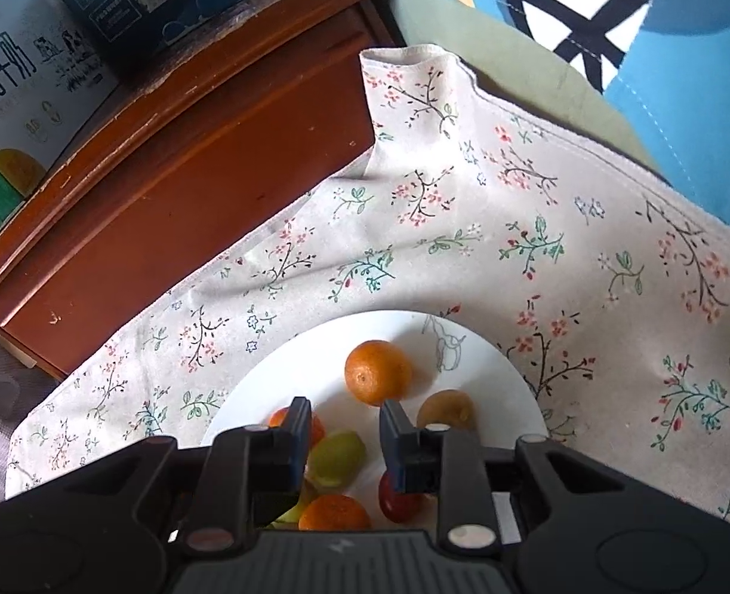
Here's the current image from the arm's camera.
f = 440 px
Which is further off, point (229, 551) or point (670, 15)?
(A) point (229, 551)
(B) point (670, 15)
(B)
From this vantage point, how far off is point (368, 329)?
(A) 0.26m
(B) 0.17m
(A)
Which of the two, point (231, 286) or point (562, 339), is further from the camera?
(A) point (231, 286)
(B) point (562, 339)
(A)
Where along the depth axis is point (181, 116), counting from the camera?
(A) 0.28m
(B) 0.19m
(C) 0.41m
(A)
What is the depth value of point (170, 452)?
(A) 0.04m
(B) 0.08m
(B)
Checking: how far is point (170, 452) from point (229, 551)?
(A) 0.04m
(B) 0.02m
(A)
